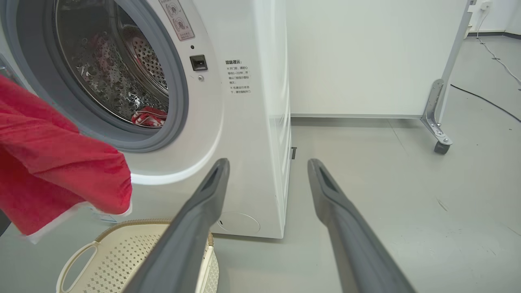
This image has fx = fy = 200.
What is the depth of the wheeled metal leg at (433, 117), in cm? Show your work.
Actual size ≈ 23.6 cm
Opposite edges: (430, 90), (439, 153)
Size in pixels = √((439 - 430)² + (153 - 90)²) = 64 px
Depth = focal length · actual size / size in pixels = 200 · 23.6 / 64 = 73.8 cm
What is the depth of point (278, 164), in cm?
38.1
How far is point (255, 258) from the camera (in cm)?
48.7
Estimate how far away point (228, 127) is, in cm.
30.8
